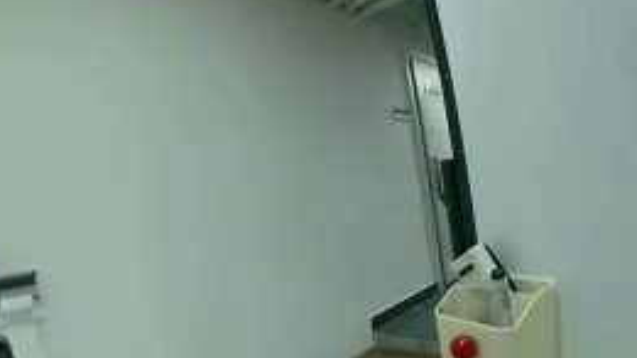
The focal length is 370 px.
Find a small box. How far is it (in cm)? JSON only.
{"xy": [520, 356], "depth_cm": 37.5}
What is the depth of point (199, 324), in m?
1.53
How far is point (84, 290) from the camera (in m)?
1.19
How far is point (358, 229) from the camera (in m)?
2.38
